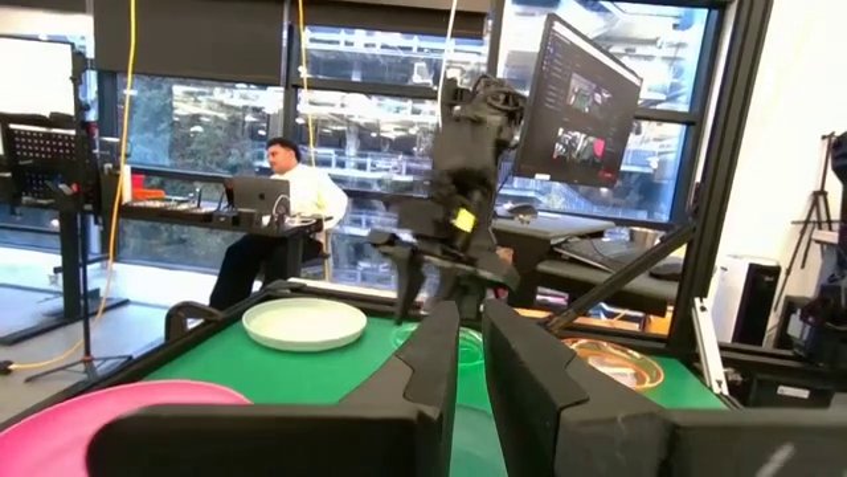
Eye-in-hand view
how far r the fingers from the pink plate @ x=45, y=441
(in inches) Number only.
16.6
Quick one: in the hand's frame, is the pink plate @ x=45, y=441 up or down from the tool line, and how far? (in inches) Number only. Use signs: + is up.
-8.4
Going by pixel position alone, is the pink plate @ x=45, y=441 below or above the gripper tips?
below
